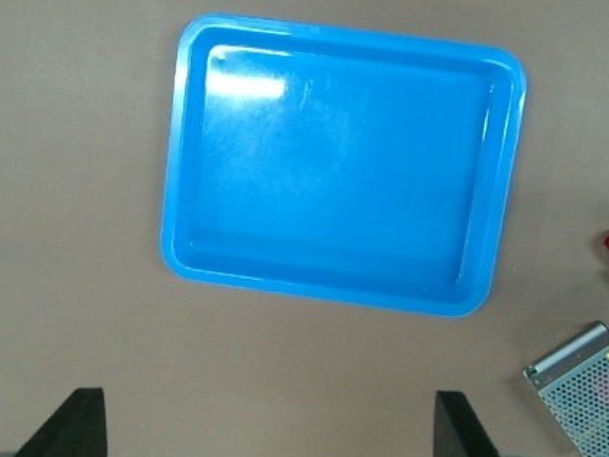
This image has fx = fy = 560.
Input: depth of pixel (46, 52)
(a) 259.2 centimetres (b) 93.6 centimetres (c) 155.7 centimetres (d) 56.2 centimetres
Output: (d)
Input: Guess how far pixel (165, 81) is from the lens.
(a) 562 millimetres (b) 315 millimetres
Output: (a)
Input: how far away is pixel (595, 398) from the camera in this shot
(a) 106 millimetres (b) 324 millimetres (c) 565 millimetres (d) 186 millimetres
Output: (c)
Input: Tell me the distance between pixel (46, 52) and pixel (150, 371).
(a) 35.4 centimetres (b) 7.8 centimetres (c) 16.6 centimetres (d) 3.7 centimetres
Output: (a)
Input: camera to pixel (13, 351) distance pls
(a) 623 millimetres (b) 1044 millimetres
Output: (a)
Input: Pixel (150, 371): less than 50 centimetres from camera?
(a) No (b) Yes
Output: (a)
